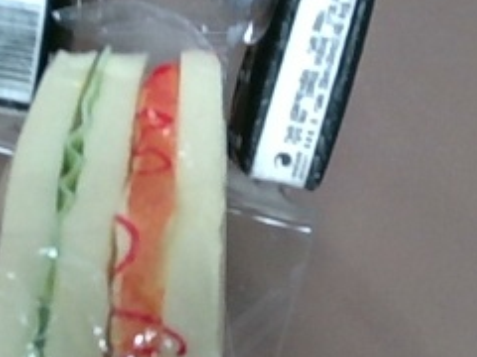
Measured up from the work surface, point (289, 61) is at 5.7 inches.
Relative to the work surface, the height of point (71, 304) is 8.2 inches.
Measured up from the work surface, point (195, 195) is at 7.5 inches.
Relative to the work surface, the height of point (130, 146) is 7.0 inches.
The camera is 14.6 inches above the work surface.
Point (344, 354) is 0.0 inches above the work surface.
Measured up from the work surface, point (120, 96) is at 6.5 inches.
